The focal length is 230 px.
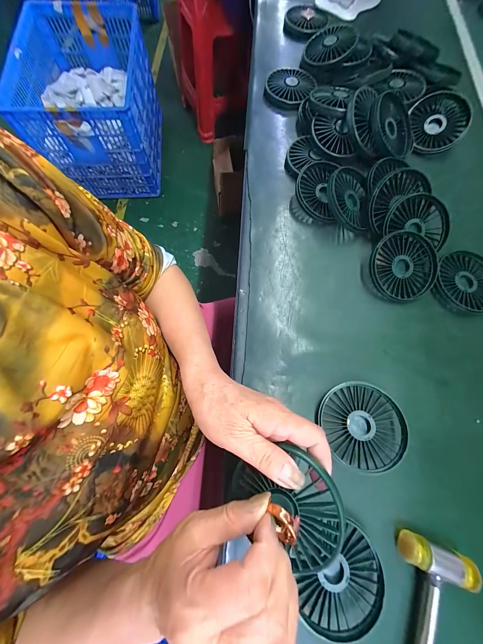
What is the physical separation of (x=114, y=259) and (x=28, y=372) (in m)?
0.124

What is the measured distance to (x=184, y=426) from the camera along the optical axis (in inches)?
12.14

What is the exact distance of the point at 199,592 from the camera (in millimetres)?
129

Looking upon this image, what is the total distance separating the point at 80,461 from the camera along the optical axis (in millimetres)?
174

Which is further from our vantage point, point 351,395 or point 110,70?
point 110,70

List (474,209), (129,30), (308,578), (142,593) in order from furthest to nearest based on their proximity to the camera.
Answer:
(129,30) > (474,209) > (308,578) > (142,593)

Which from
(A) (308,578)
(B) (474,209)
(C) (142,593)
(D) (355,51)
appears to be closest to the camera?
(C) (142,593)

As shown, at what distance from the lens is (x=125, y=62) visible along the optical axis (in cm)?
92.5

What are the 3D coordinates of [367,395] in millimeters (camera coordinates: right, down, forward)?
(142, 82, 257)

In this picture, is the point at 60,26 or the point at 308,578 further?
the point at 60,26

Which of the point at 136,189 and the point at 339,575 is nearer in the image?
the point at 339,575

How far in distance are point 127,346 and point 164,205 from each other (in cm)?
118.8

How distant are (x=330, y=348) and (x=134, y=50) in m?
1.327

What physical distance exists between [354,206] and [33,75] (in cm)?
122.8

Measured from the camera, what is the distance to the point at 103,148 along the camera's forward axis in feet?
2.927

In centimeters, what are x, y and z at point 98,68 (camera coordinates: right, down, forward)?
(-58.6, -103.7, 93.6)

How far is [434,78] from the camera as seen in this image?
1.252 feet

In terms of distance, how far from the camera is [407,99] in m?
0.374

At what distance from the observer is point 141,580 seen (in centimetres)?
16.7

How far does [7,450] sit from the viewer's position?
134 millimetres

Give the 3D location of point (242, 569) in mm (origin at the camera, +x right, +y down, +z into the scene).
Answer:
(1, 141, 131)

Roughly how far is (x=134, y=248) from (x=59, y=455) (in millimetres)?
196

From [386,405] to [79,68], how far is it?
5.075 ft
